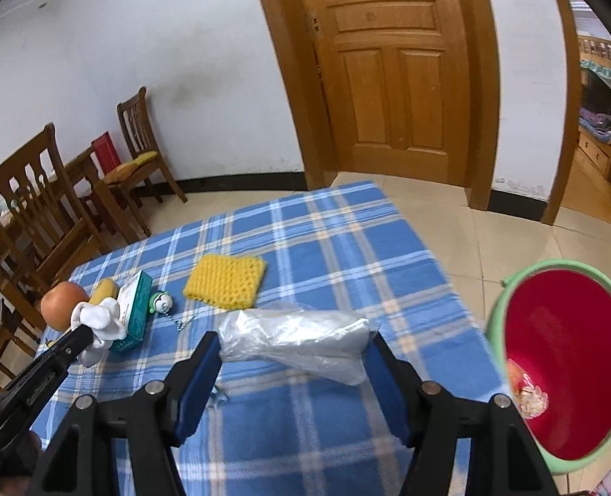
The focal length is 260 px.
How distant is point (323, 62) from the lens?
1.160 meters

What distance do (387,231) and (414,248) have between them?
0.038 meters

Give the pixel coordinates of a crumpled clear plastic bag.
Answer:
[294,340]

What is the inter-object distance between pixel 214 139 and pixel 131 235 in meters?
0.763

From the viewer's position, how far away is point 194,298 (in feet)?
0.822

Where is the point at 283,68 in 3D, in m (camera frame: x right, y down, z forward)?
(-0.091, -0.852, 1.027)

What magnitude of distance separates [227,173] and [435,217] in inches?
49.98

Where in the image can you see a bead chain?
[180,325]

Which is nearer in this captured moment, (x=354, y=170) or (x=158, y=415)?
(x=158, y=415)

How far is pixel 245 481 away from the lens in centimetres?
11.8

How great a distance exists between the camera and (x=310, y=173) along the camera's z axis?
140.4cm

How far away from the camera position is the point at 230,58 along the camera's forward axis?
1.064 m

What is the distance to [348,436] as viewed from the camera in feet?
0.444

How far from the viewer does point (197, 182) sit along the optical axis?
1.779 m

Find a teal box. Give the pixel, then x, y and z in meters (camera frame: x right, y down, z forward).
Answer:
[135,318], at (-0.166, 0.066, 0.212)

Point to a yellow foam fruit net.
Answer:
[226,286]

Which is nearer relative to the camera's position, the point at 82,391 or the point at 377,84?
the point at 82,391

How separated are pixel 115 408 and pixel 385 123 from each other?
4.950 feet

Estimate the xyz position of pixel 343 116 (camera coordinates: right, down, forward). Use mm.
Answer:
(221, -744, 1347)

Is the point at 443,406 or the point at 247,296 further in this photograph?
the point at 247,296

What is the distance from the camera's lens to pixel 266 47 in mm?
975
